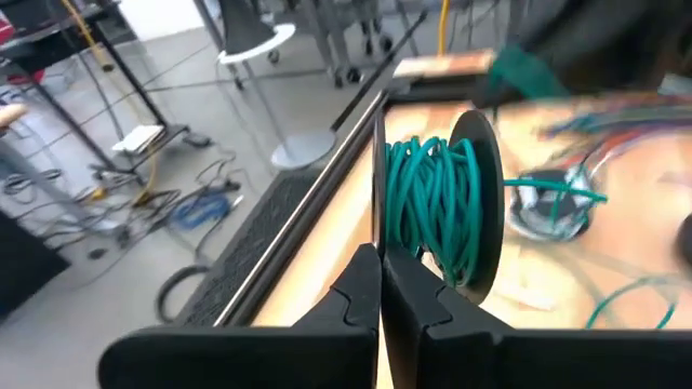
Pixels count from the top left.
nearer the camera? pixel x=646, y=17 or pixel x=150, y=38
pixel x=646, y=17
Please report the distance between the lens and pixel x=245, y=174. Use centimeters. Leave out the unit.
205.5
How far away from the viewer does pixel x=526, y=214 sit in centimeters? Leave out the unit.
33.1
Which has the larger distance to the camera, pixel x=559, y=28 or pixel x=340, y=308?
pixel x=559, y=28
